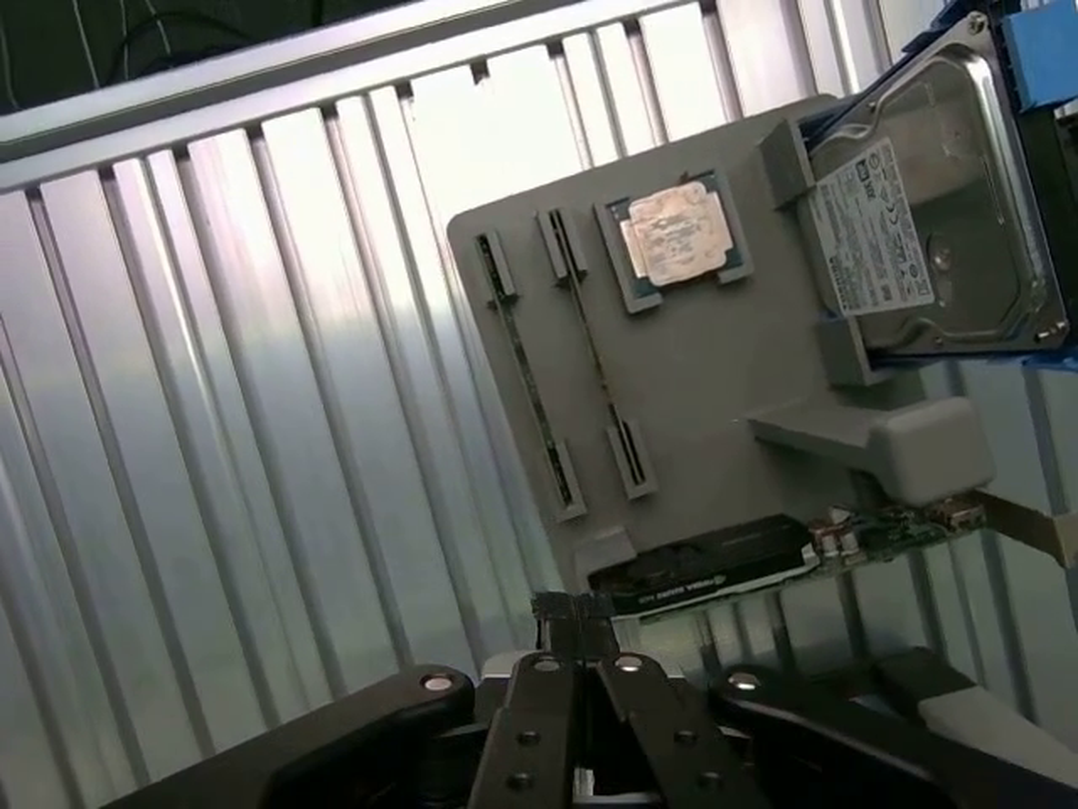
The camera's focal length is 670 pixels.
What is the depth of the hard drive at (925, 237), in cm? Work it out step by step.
True span: about 10.1 cm
Edge pixels: (884, 81), (956, 353)
Span in pixels = sqrt((956 - 884)^2 + (353 - 81)^2) = 281 px
Distance = focal length * true span / span in pixels = 670 * 10.1 / 281 = 24.1 cm
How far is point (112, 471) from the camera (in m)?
0.35
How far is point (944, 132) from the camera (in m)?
0.21
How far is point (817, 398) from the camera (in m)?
0.34
